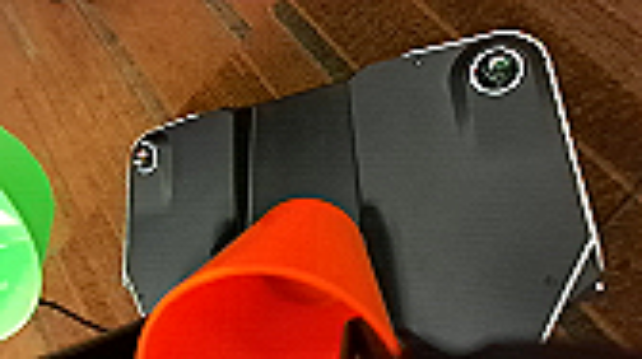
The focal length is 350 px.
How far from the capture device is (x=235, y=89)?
33.43 inches

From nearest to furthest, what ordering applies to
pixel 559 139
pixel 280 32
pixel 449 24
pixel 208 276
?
pixel 208 276, pixel 559 139, pixel 449 24, pixel 280 32

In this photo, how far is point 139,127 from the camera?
0.959m

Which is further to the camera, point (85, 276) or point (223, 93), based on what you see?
point (85, 276)

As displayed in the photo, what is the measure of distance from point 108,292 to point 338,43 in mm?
907

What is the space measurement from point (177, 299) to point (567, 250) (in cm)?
38.4

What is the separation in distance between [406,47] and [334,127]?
328 millimetres

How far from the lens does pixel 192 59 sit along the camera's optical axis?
905 mm

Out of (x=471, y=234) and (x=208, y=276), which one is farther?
(x=471, y=234)

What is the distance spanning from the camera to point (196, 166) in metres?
0.553

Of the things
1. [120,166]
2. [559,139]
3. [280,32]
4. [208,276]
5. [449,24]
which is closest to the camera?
[208,276]

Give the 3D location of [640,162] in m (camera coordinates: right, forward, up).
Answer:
(0.509, 0.548, 0.027)

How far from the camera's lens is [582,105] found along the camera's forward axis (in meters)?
0.583

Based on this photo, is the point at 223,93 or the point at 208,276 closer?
the point at 208,276

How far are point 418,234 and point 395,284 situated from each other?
2.58 inches

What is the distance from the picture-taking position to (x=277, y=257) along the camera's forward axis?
0.135 metres

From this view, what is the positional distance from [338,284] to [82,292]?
1.161 m

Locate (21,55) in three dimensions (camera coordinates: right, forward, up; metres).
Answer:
(-1.038, 1.194, 0.431)

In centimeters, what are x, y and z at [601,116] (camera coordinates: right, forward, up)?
(46.7, 57.2, 10.4)

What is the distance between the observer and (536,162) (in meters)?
0.379

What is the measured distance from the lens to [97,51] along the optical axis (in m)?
1.041

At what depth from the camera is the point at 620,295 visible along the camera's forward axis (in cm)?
54.8

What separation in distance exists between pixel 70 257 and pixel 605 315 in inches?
51.05
